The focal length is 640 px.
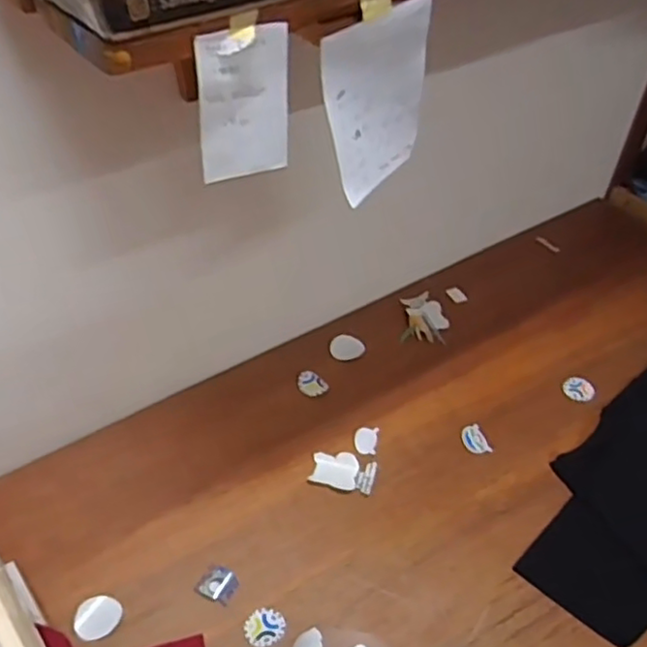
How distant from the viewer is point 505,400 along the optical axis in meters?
1.11

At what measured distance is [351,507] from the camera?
3.109 ft

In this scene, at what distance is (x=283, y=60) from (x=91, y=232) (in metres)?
0.56

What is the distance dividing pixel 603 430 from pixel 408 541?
0.78m

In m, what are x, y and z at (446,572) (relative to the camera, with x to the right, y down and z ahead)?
(0.181, 0.369, 0.870)

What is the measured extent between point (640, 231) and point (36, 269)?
126.5cm

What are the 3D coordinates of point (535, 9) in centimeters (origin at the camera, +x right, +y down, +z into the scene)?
(45.1, -62.7, 153.1)

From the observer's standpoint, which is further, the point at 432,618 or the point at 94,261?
the point at 94,261

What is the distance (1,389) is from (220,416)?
1.141ft

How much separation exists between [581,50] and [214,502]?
4.023ft

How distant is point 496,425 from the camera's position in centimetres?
107.2

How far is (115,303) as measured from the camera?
3.513 feet

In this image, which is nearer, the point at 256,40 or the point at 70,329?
the point at 256,40

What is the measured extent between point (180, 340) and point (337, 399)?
0.29 m

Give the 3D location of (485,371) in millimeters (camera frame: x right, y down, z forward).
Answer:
(299, 101, 1170)

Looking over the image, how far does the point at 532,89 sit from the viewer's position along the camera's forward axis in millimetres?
1627

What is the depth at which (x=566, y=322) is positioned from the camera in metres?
1.26

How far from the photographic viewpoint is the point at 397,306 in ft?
4.23

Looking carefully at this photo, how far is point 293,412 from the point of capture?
1.09 metres

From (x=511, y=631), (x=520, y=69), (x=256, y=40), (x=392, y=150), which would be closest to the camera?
(x=256, y=40)

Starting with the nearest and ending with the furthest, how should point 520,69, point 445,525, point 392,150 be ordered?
point 392,150 → point 445,525 → point 520,69

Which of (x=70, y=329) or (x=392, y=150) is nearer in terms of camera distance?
(x=392, y=150)

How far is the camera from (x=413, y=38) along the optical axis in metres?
0.62
